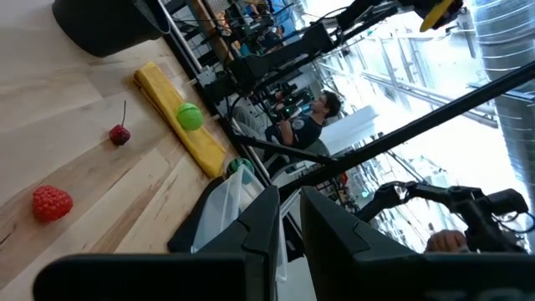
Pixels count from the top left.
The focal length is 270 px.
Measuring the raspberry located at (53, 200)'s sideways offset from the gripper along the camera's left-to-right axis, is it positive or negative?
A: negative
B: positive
A
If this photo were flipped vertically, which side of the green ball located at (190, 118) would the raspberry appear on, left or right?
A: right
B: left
B
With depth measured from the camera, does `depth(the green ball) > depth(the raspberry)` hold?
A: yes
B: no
A
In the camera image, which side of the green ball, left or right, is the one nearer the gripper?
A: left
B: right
B
